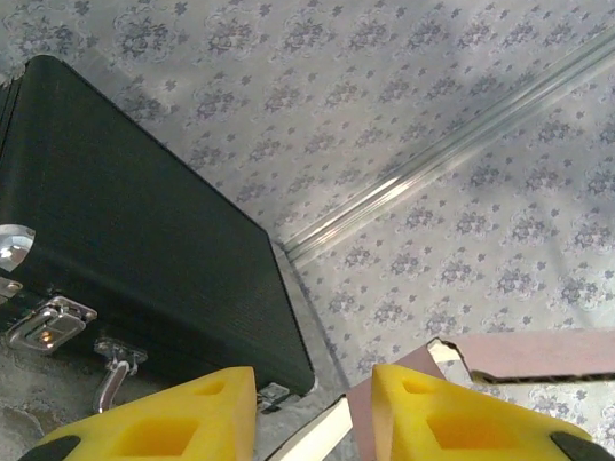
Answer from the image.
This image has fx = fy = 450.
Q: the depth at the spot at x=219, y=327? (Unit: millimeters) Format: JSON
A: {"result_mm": 314}
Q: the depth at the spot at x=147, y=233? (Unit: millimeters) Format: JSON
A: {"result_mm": 299}
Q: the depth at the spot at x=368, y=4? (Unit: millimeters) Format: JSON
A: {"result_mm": 509}
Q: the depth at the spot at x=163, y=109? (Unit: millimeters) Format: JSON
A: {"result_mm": 508}
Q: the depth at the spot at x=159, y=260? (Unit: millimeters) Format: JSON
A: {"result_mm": 296}
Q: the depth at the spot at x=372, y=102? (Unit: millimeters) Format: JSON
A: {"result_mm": 644}
